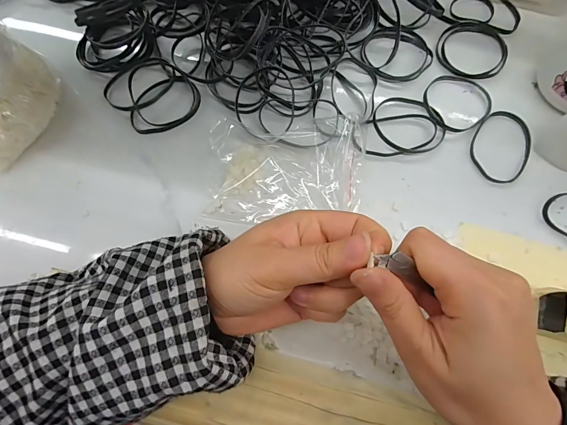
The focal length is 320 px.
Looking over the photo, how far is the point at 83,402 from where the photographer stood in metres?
0.18

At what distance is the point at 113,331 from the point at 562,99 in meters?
0.38

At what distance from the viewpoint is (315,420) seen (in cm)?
22.0

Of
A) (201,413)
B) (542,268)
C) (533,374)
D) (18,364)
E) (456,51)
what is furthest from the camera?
(456,51)

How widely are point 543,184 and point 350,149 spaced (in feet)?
0.54

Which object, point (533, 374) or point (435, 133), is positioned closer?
point (533, 374)

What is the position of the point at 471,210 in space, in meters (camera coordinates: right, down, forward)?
(0.156, -0.002, 0.268)

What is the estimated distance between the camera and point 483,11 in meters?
0.32

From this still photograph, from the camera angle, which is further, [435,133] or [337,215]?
[435,133]

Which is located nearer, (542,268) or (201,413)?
(201,413)

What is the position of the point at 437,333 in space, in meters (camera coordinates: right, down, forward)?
(0.077, 0.060, 0.162)

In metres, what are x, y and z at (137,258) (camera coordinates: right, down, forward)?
(-0.093, 0.030, 0.207)

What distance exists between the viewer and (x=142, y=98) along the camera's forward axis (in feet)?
0.97

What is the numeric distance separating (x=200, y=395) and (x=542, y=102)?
0.37 meters

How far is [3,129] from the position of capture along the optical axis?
0.26m

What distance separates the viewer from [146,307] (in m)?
0.17

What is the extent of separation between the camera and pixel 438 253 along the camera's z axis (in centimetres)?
16.1

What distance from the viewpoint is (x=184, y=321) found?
6.70 inches

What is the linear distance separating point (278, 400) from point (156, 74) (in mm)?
313

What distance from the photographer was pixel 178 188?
27.6 centimetres

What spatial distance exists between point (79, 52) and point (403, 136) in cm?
31.3

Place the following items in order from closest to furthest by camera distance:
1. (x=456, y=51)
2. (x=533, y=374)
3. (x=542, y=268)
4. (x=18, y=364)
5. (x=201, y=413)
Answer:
(x=533, y=374) < (x=18, y=364) < (x=201, y=413) < (x=542, y=268) < (x=456, y=51)

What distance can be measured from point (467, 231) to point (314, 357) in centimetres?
15.8
